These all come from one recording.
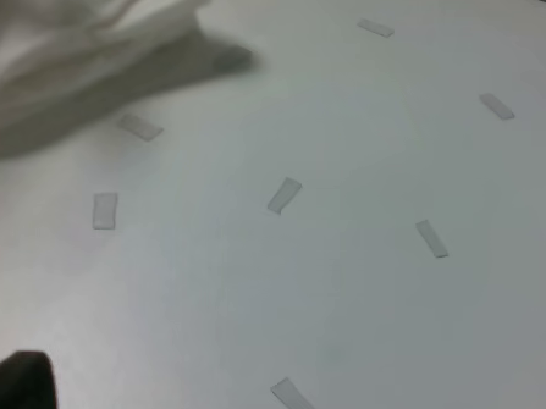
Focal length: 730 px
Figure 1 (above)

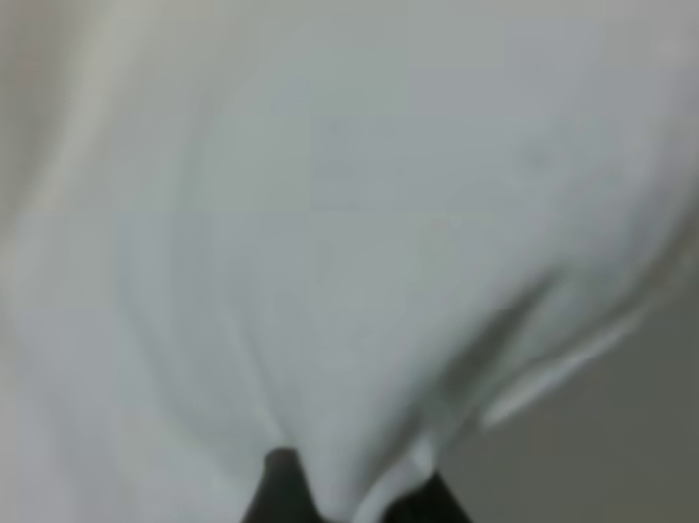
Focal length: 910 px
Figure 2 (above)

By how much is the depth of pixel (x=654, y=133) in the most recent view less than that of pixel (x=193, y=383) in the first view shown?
6.9 inches.
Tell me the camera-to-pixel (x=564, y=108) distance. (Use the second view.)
7.7 inches.
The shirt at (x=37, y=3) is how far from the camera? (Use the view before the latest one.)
16.9 inches.
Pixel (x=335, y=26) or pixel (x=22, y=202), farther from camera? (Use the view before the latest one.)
Pixel (x=335, y=26).
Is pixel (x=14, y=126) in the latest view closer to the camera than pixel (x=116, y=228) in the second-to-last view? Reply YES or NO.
YES.
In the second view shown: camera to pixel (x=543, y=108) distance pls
7.7 inches.
